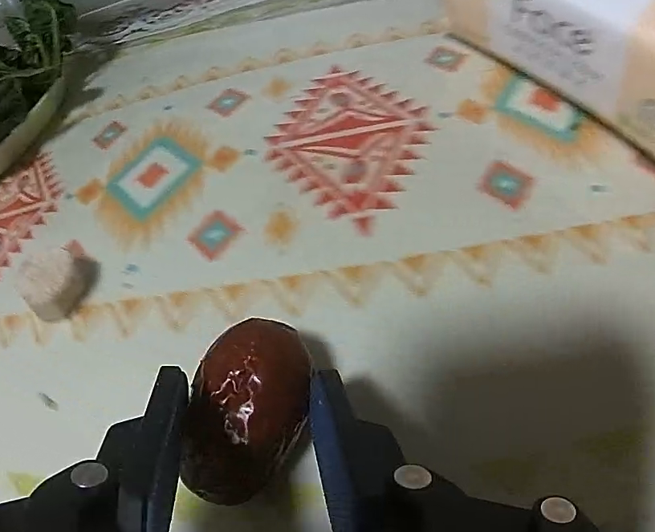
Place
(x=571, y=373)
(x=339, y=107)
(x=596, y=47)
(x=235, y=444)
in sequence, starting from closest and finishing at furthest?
(x=235, y=444), (x=571, y=373), (x=596, y=47), (x=339, y=107)

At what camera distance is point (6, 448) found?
146mm

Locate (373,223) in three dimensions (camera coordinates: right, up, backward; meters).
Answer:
(0.017, 0.015, -0.177)

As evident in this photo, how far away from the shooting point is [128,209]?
208mm

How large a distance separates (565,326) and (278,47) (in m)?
0.215

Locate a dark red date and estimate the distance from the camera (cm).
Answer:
(248,415), 11.0 cm

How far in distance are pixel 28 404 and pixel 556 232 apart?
0.203m

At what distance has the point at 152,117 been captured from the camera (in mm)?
248

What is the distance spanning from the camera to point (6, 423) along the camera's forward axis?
6.03 inches

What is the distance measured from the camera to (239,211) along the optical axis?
0.635ft

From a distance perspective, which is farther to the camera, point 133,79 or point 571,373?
point 133,79

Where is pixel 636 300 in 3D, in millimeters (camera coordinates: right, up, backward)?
(103, -12, -139)

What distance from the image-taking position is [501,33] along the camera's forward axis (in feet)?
0.646

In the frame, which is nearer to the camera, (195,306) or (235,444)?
(235,444)

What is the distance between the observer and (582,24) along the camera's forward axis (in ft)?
0.506

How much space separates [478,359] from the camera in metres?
0.141

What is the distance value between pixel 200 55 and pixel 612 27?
0.767 feet

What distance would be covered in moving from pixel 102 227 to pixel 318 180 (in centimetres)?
9.9
